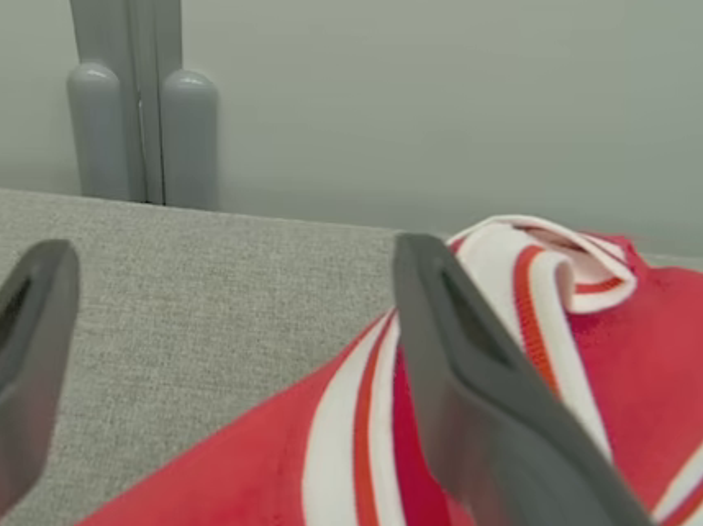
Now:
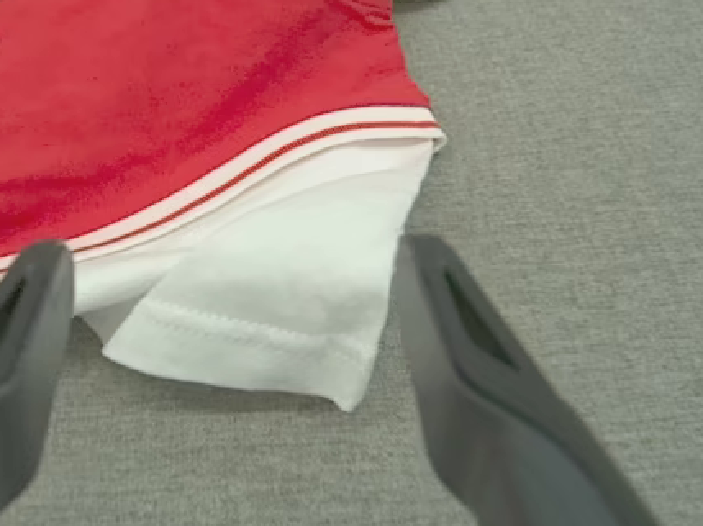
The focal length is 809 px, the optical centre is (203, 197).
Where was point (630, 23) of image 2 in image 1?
out of view
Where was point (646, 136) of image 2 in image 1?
out of view
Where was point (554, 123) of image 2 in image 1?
out of view
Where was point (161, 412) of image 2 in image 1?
out of view
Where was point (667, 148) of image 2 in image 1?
out of view
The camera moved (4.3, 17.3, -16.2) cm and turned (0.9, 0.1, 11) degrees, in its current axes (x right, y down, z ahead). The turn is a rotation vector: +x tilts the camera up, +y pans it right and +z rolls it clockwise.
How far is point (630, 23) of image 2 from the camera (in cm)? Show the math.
Same point in image 1: out of view, so can't triangulate
Depth by eye ≈ 29.8 cm
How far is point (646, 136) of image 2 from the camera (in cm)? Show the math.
Same point in image 1: out of view, so can't triangulate
Depth by eye ≈ 25.4 cm
